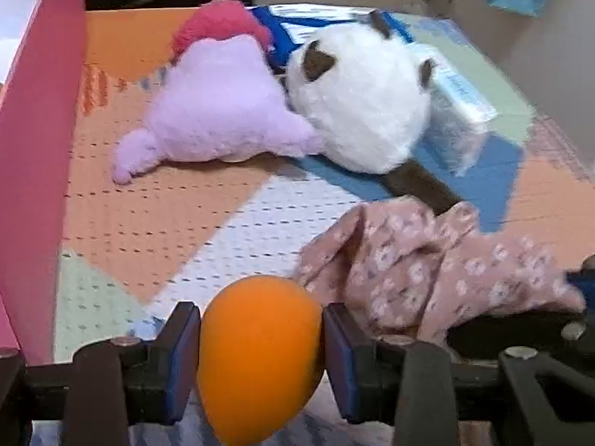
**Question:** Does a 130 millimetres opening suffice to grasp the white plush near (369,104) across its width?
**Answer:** yes

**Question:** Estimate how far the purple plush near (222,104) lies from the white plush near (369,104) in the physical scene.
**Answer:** 75 millimetres

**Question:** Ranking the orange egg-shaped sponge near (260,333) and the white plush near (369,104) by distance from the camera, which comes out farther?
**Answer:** the white plush

